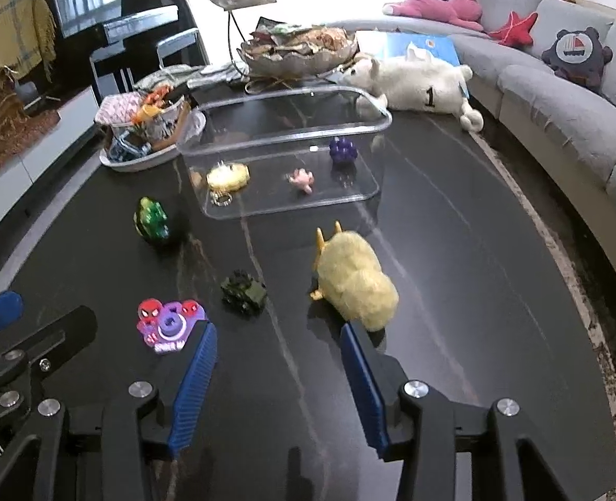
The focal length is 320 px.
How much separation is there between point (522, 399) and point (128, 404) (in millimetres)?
265

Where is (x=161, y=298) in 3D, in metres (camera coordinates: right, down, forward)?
(-0.141, 0.047, 0.286)

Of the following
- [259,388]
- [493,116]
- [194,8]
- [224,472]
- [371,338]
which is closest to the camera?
[224,472]

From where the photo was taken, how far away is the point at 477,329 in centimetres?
24.5

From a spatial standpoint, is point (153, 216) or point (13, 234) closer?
point (153, 216)

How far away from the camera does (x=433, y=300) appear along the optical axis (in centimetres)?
27.0

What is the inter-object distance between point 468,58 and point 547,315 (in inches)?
59.44

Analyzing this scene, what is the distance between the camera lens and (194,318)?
24.7cm

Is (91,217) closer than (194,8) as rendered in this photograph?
Yes

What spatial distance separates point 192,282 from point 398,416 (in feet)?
0.862

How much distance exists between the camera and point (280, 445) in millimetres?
192

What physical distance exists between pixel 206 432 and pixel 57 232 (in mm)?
384

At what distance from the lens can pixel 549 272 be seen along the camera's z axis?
0.279m

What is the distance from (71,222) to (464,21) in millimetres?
2603

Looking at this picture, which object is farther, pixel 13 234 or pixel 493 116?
pixel 493 116

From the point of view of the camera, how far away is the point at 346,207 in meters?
0.367

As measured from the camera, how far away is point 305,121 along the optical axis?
43.3 centimetres

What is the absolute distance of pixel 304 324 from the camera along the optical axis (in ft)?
0.857

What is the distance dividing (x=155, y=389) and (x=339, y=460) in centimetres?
16.3

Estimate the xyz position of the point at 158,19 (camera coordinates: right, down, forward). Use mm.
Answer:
(-1015, -1633, 1653)

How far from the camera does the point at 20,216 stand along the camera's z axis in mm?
985

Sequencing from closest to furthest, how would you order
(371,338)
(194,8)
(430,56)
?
(371,338) → (430,56) → (194,8)

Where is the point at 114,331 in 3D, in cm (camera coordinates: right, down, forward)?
(-18.1, 7.8, 25.8)
